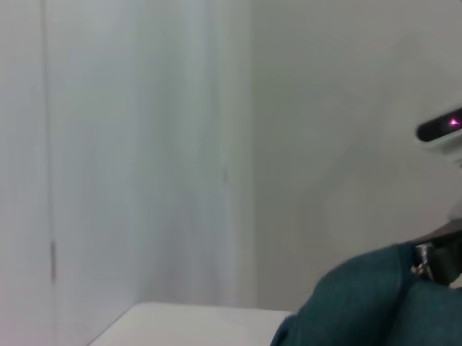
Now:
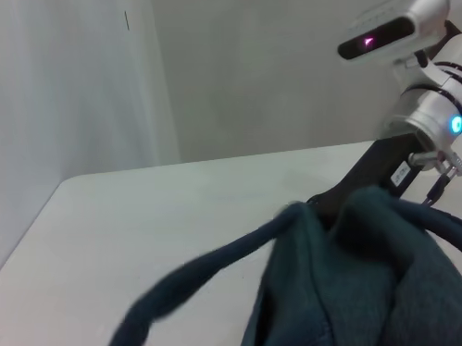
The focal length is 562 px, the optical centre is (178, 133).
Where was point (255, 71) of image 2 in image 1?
[347, 248]
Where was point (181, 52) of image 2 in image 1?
[274, 216]
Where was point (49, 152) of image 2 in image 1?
[131, 272]
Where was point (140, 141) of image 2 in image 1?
[218, 292]
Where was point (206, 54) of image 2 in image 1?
[298, 222]
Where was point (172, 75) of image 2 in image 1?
[262, 237]
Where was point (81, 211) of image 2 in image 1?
[148, 333]
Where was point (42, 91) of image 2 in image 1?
[136, 216]
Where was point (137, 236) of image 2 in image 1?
out of view
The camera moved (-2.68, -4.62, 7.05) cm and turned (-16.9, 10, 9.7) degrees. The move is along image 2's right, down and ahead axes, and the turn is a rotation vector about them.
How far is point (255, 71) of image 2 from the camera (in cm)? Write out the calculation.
In image 1: (347, 248)
Lens distortion: small
Without the rotation = (347, 248) rotated by (16.9, -10, -9.7) degrees = (245, 59)
Shift in y = 59 - 71 = -12 px
Pixels from centre = 59 - 133 = -74 px
Depth = (focal length * move down - pixels from centre * move ahead) / shift = (562 * (-4.62) - (-74) * 7.05) / (-12) = (-2596.44 - (-521.7)) / (-12) = -2074.74 / (-12) = 172.9 cm
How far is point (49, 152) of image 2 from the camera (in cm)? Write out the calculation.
In image 1: (131, 272)
Lens distortion: small
Without the rotation = (131, 272) rotated by (16.9, -10, -9.7) degrees = (43, 120)
Shift in y = 120 - 152 = -32 px
Pixels from centre = 120 - 133 = -13 px
Depth = (focal length * move down - pixels from centre * move ahead) / shift = (562 * (-4.62) - (-13) * 7.05) / (-32) = (-2596.44 - (-91.65)) / (-32) = -2504.79 / (-32) = 78.3 cm
